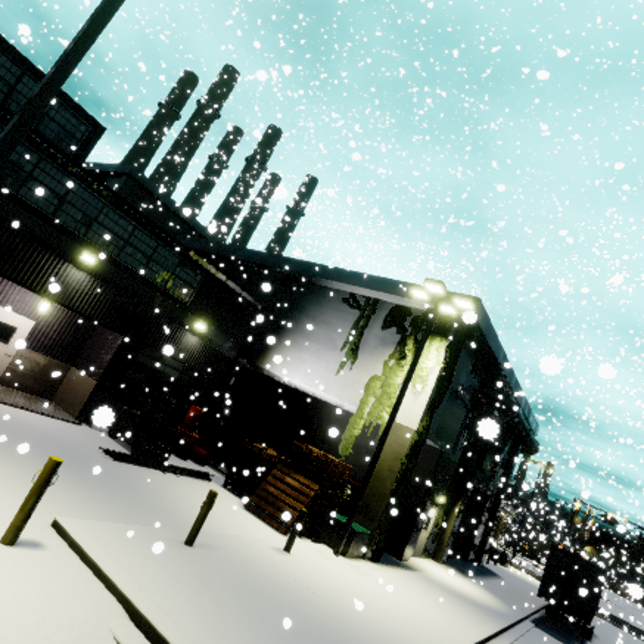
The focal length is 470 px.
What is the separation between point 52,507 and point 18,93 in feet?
47.6

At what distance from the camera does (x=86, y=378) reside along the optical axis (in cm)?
1821

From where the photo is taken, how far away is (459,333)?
19.4m

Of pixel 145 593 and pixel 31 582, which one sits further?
pixel 145 593

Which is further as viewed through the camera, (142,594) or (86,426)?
(86,426)

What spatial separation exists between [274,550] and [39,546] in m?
6.89

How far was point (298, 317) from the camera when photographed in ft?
78.6

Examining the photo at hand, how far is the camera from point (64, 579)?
23.0 ft

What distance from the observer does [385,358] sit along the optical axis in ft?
68.0

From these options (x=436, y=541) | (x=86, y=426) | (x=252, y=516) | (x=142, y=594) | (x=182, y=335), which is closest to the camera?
(x=142, y=594)

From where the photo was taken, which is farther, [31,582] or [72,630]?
[31,582]

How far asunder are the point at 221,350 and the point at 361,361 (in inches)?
262

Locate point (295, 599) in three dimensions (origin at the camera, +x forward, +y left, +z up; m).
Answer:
(10.31, 0.56, -5.83)

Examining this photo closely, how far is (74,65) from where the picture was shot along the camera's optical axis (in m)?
6.13

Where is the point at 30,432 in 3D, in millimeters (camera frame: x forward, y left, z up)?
(13391, 8199, -3083)

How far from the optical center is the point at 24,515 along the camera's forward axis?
7.23m

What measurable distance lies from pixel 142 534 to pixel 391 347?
13.4 meters

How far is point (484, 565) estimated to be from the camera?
3519 cm

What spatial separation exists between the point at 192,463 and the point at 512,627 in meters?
14.3

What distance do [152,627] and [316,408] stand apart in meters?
19.4

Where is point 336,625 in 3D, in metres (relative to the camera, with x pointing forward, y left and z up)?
(9.97, -0.30, -6.16)

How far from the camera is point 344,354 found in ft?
71.5

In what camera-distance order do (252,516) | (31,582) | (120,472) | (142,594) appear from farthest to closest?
(252,516) → (120,472) → (142,594) → (31,582)
